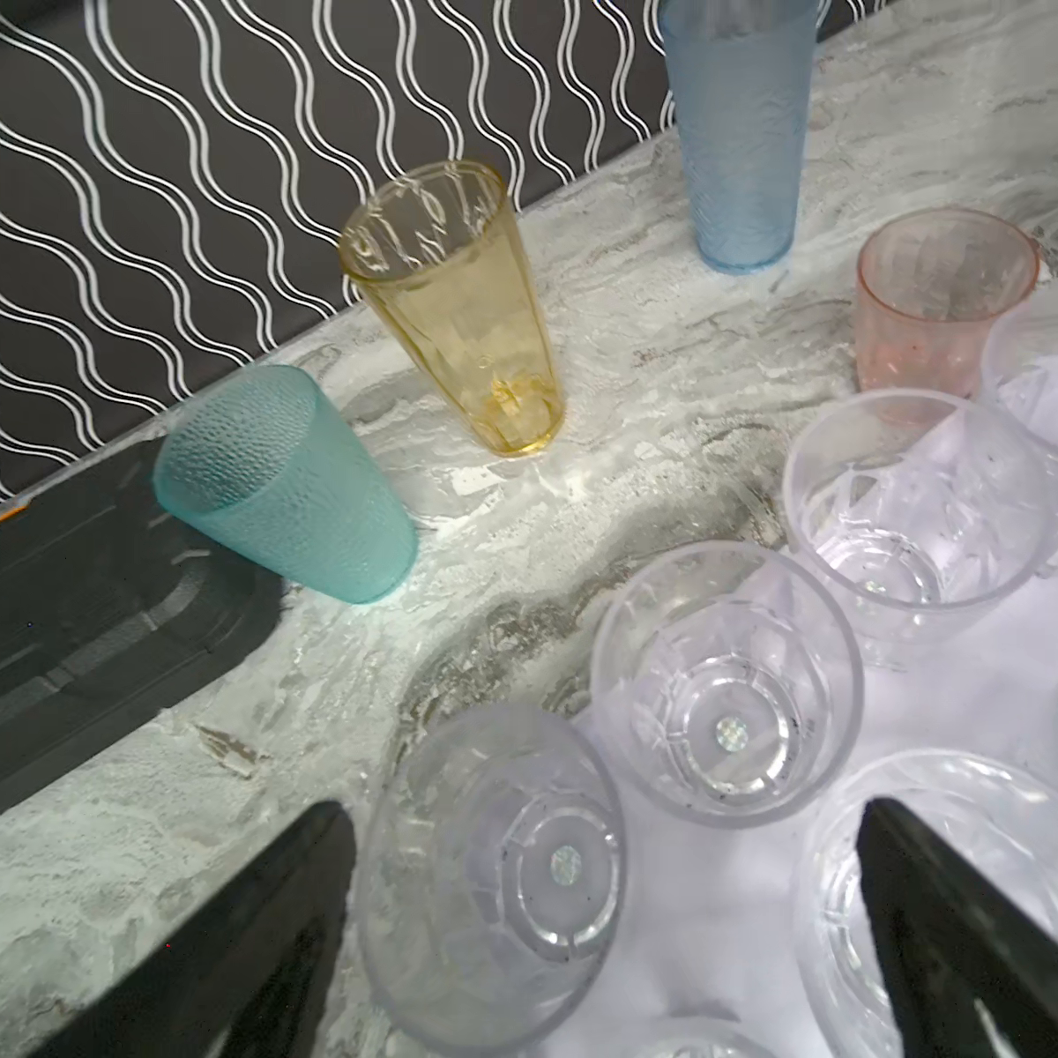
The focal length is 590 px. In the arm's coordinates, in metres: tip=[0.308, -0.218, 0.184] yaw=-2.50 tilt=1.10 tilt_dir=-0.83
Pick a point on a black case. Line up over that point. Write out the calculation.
Black case: pixel (66, 622)
Spot straight below the gripper: (698, 901)
Gap right in the picture ≈ -0.295 m
Gap up in the picture ≈ 0.110 m
Picture right, in the arm's axes = (cos(yaw), sin(yaw)) = (cos(-2.50), sin(-2.50)) = (-0.801, -0.598)
Picture up, in the arm's axes = (-sin(yaw), cos(yaw)) = (0.598, -0.801)
Move = gap right × picture right + gap up × picture up = -0.295 × (-0.801, -0.598) + 0.110 × (0.598, -0.801) = (0.302, 0.088) m
Target = tip + move = (0.308, -0.218) + (0.302, 0.088) = (0.610, -0.130) m
Distance to move = √(0.302² + 0.088²) = 0.315 m
Lined up before the move (within 0.02 m)? 0.315 ≥ 0.02, so no
